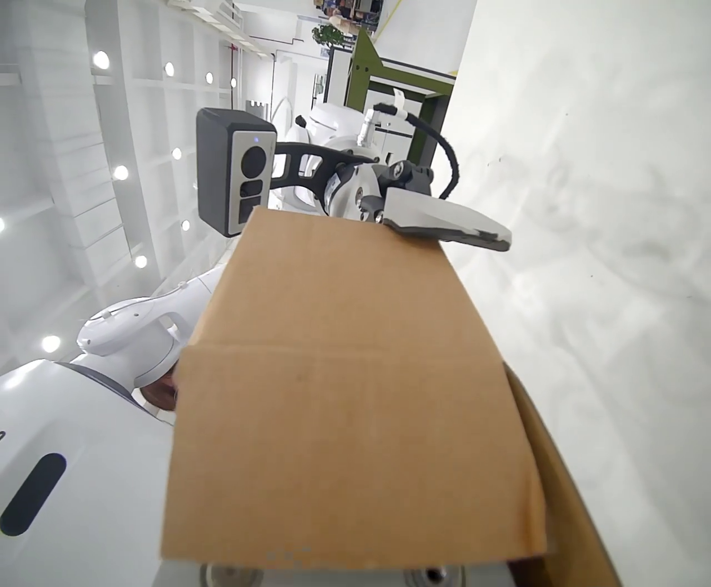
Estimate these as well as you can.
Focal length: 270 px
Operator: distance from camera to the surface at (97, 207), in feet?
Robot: 11.3
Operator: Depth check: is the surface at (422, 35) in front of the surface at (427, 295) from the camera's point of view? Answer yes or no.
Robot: No.
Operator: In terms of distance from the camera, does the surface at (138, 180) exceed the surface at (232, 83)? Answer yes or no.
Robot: No.
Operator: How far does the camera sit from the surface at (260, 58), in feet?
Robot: 17.2
